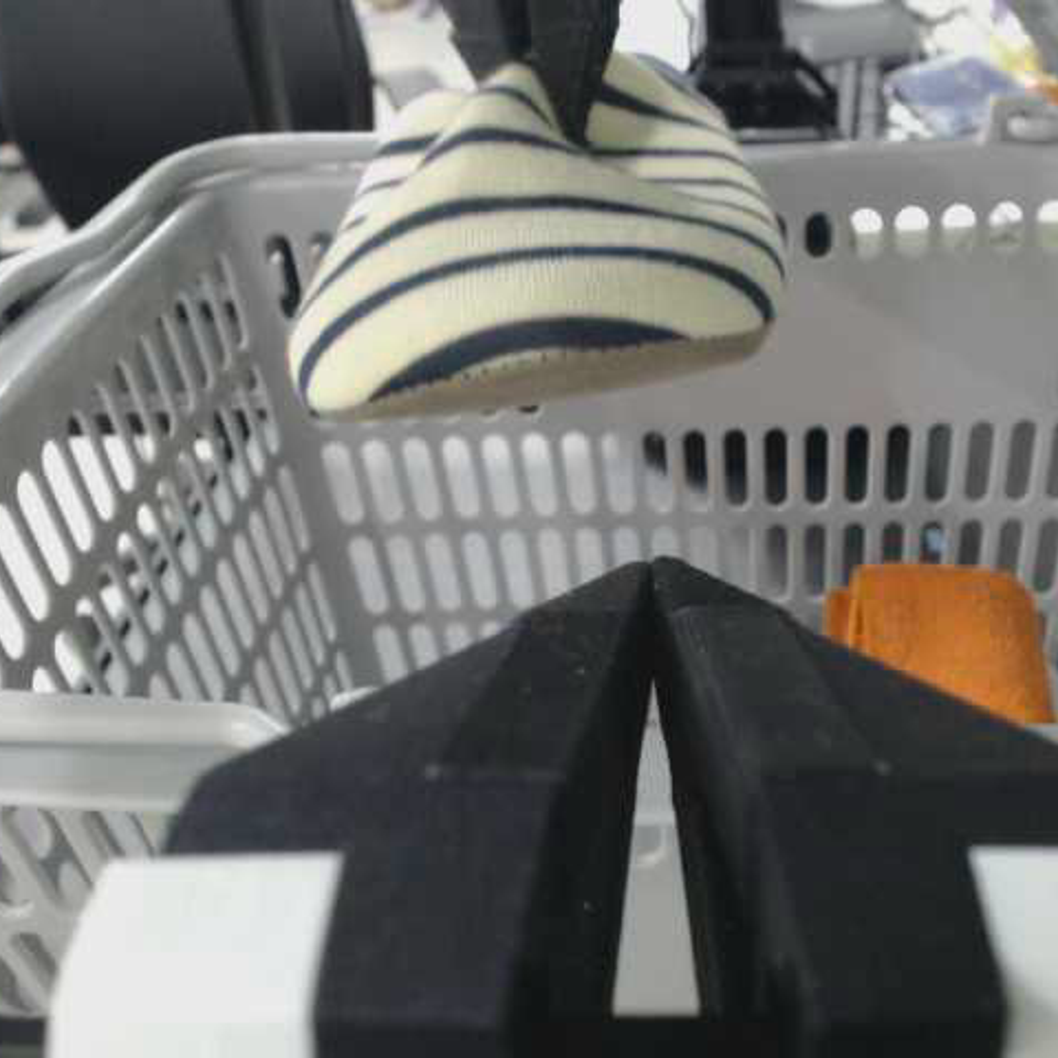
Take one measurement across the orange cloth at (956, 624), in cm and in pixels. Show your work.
True size ≈ 6.2 cm
Edges: (853, 577), (1046, 665)
Size in pixels = √((1046 − 853)² + (665 − 577)²) = 212 px
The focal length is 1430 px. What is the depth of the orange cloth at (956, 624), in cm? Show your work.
Depth = focal length × true size / size in pixels = 1430 × 6.2 / 212 = 41.8 cm
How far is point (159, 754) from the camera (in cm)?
22.4
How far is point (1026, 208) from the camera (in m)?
0.40
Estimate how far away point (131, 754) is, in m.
0.23
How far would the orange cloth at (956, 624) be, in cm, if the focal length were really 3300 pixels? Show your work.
Depth = focal length × true size / size in pixels = 3300 × 6.2 / 212 = 96.5 cm
